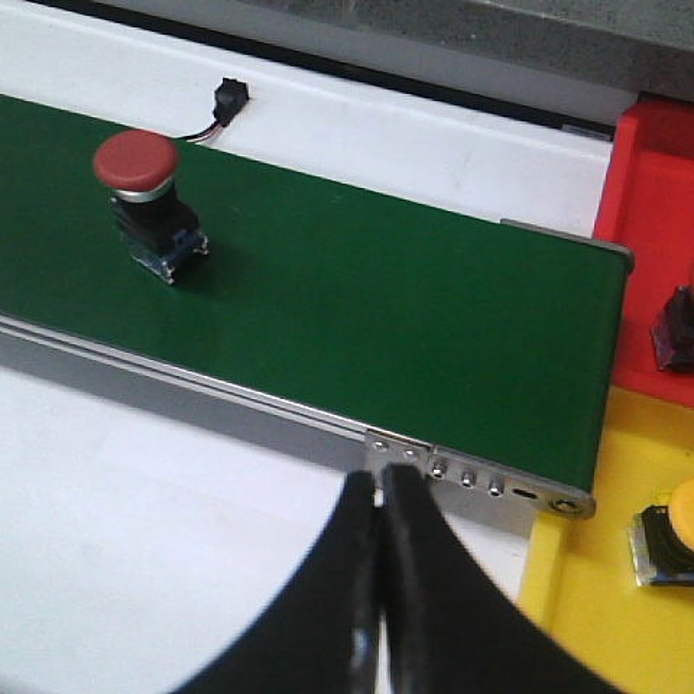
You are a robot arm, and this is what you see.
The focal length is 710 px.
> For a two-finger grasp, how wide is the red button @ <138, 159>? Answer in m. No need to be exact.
0.04
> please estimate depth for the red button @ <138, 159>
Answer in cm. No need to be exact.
33
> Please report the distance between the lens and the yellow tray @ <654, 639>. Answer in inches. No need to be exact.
14
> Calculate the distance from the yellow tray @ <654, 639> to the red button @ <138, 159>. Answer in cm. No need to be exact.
34
